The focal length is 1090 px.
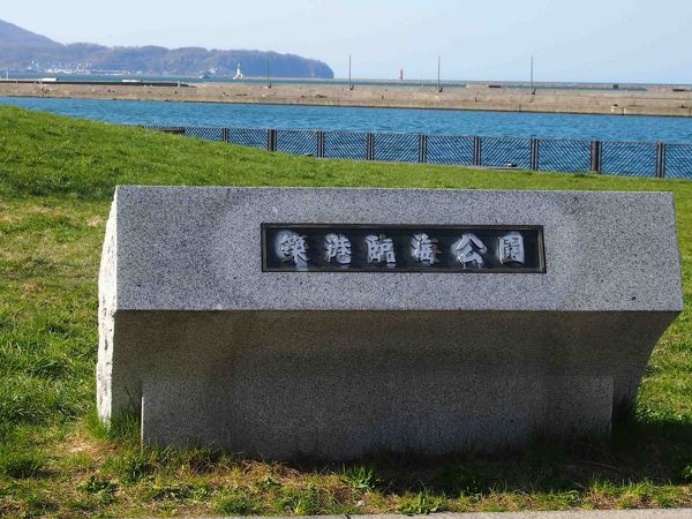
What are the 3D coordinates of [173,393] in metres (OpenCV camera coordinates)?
(-0.82, 0.64, 5.21)

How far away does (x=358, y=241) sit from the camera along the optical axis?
17.1ft

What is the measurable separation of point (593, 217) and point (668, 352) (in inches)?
130

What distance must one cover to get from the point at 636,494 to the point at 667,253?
1.18 metres

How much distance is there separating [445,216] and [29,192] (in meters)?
8.31

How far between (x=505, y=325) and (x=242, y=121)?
2347 inches

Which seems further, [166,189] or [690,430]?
[690,430]

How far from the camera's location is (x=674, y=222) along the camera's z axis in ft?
17.8

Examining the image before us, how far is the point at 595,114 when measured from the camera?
262 feet

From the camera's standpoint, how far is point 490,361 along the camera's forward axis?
17.9 feet

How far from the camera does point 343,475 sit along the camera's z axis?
5215mm

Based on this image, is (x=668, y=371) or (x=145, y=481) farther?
(x=668, y=371)

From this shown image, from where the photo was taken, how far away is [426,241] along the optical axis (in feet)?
17.2

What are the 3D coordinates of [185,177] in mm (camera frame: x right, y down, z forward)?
(-2127, -1090, 14424)

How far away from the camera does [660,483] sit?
537cm

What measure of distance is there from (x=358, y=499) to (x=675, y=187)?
59.5 feet

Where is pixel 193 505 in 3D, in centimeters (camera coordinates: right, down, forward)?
(-68, 109, 484)

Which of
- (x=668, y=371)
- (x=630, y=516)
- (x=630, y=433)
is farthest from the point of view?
(x=668, y=371)

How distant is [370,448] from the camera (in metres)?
5.49

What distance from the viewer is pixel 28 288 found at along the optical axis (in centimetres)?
886

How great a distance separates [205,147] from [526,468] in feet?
44.1

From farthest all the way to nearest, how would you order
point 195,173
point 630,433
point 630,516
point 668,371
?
point 195,173
point 668,371
point 630,433
point 630,516

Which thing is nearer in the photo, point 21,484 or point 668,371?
point 21,484
